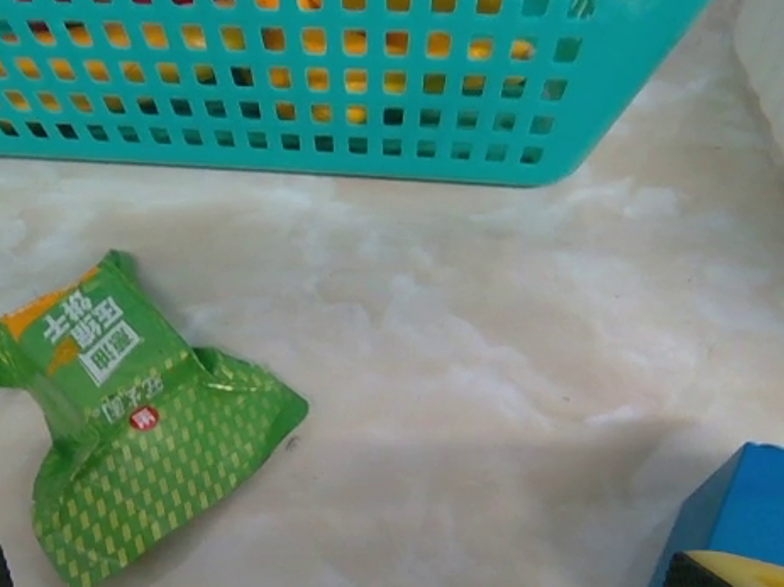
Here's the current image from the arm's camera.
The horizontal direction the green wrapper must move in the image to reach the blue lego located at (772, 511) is right.
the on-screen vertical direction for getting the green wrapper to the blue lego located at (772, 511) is down
